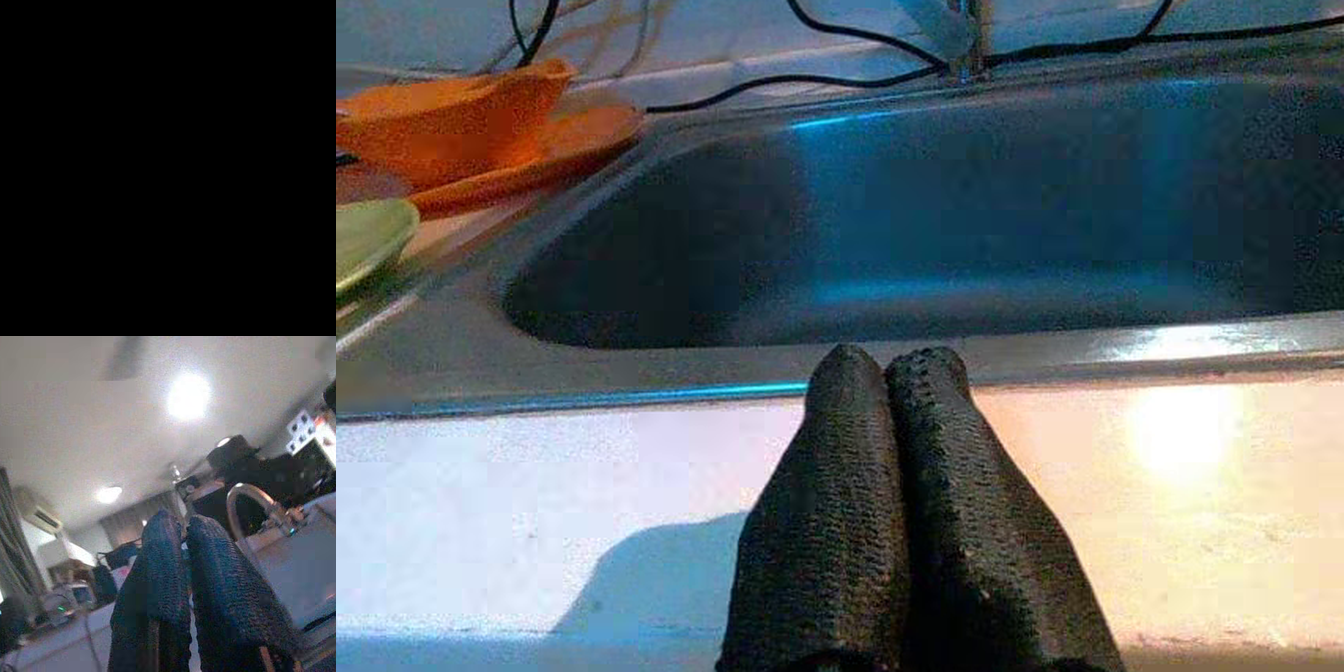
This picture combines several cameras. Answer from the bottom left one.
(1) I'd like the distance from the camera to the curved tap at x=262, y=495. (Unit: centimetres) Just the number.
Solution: 46
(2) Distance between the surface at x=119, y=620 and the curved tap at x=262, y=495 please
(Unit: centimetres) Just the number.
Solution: 43
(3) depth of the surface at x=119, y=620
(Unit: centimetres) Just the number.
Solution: 6
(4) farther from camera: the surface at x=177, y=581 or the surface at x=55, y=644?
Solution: surface at x=55, y=644
